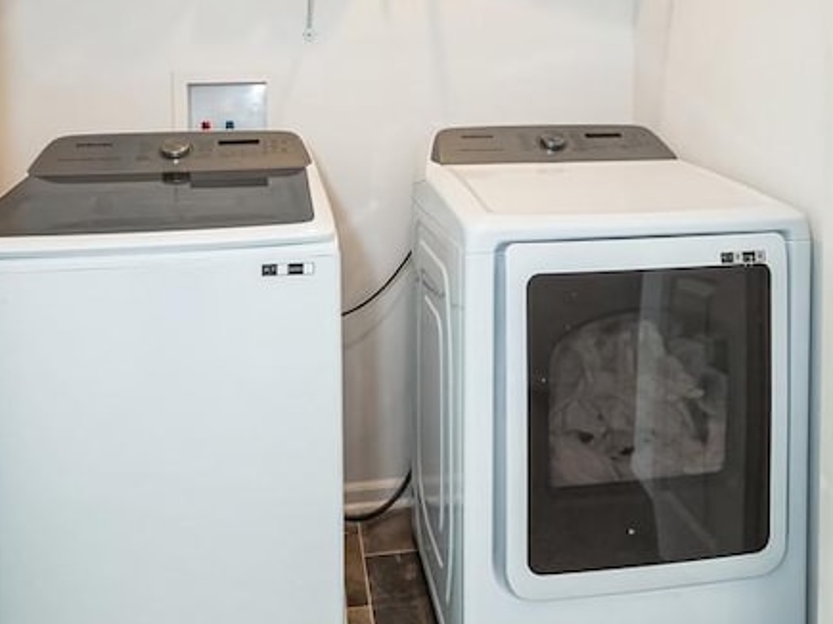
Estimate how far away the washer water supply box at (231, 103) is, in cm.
254.9
